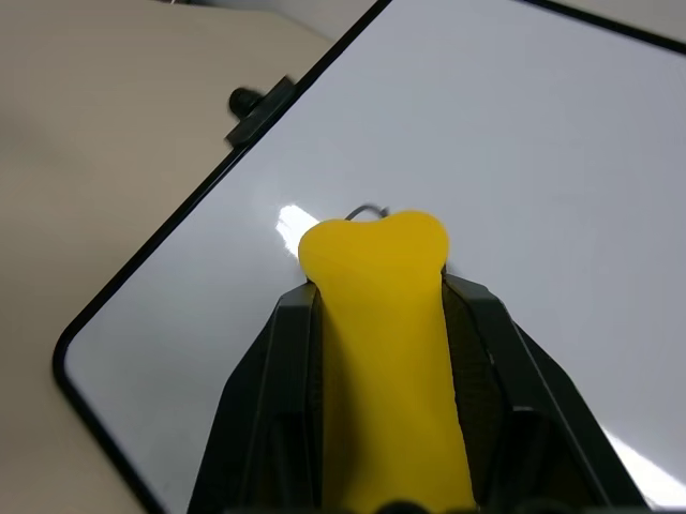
> What depth would a depth sensor at the camera report for the spot at (339, 465)? (Unit: inches)
3.3 inches
> Between the yellow eraser at (377, 322) and the spot at (523, 403), which is at greater depth?
The yellow eraser at (377, 322)
> Distance of the spot at (594, 431) from the lens? (Unit: inches)
2.4 inches
> How far is the spot at (461, 329) from me, looking through this camera? (Unit: inches)
3.2 inches
> Hey, which is nearer the camera, the spot at (378, 394) or the spot at (263, 401)?
The spot at (263, 401)
> I need to know: is the spot at (312, 310) over 8 inches from the camera?
No
